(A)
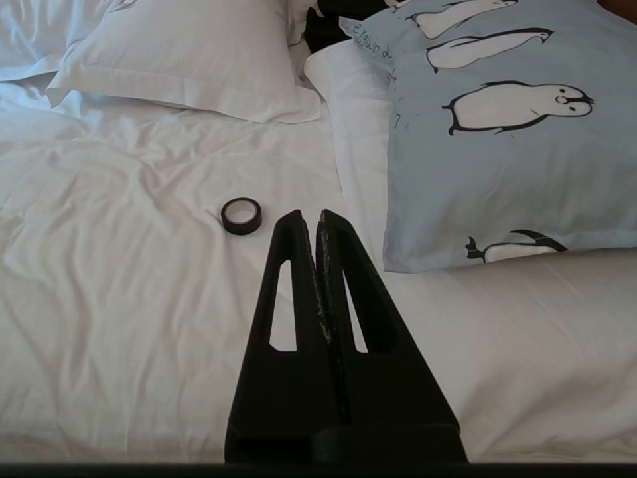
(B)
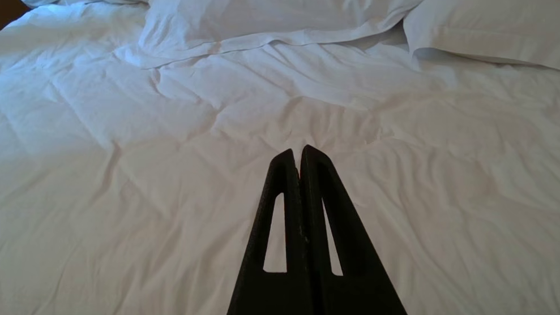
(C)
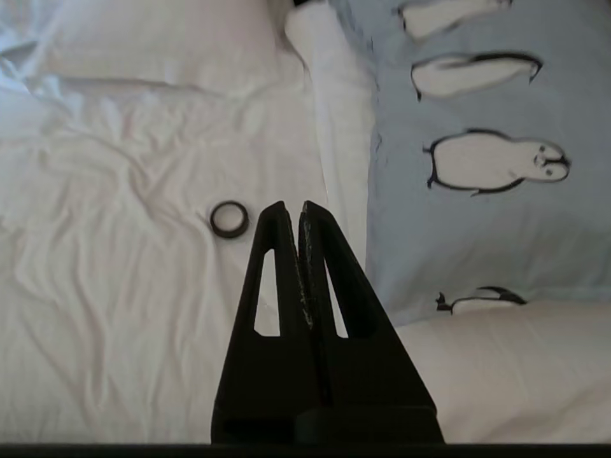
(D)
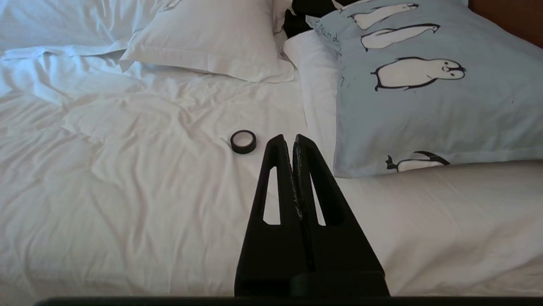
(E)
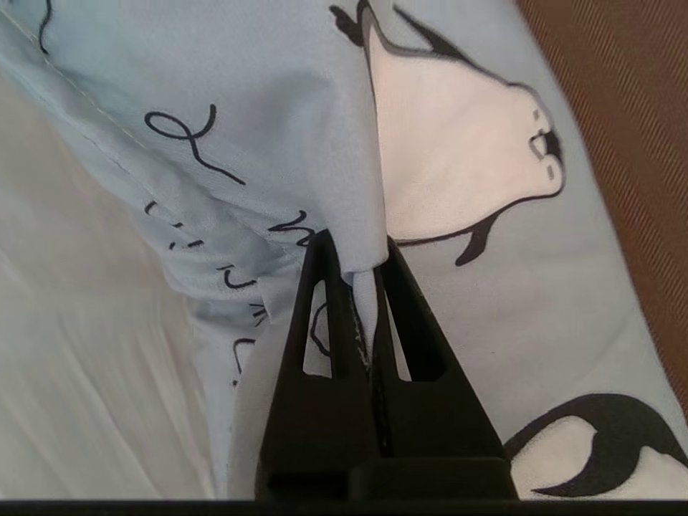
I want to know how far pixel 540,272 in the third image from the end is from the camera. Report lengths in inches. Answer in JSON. {"value_in": 15.5}
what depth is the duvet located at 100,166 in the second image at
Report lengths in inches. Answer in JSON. {"value_in": 22.4}
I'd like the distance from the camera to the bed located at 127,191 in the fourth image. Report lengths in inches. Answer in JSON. {"value_in": 19.2}
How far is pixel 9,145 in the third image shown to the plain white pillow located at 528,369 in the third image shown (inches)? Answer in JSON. {"value_in": 31.2}
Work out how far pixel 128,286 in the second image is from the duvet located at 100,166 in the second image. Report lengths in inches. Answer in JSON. {"value_in": 8.9}
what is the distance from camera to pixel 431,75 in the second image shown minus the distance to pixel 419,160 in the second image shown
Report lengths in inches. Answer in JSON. {"value_in": 7.8}
